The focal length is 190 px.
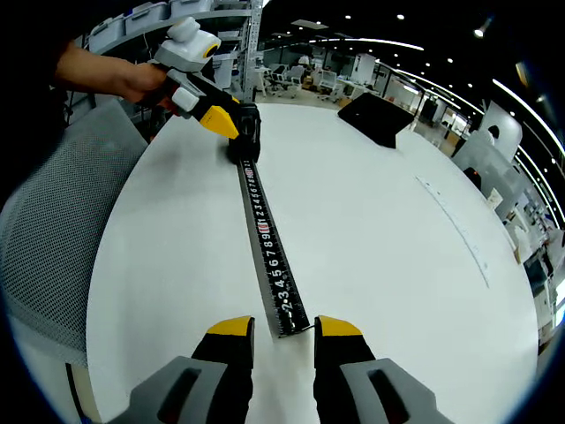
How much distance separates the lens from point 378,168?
0.322 meters

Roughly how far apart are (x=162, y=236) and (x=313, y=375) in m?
0.197

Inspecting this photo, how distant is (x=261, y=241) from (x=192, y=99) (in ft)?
0.551

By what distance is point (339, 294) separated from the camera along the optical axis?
0.159 m

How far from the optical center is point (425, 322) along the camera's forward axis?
0.141 meters

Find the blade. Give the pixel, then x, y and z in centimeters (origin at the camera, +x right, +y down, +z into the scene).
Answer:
(266,239), at (-1.8, 1.5, 17.7)

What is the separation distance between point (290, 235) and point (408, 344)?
0.564 ft

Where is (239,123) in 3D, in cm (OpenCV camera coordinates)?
(-6.4, -14.3, 23.2)

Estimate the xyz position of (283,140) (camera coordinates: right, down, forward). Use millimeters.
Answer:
(-2, -162, 338)

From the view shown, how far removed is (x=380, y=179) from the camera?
295 mm

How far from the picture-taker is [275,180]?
0.250 meters

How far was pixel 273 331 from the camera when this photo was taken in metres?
0.131

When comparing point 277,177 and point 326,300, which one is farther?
point 277,177

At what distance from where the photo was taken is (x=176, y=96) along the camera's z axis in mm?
139

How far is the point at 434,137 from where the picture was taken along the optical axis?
3.208m

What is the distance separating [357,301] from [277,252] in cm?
9.0

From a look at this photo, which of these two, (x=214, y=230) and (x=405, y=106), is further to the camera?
(x=405, y=106)

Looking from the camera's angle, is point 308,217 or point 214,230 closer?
point 214,230
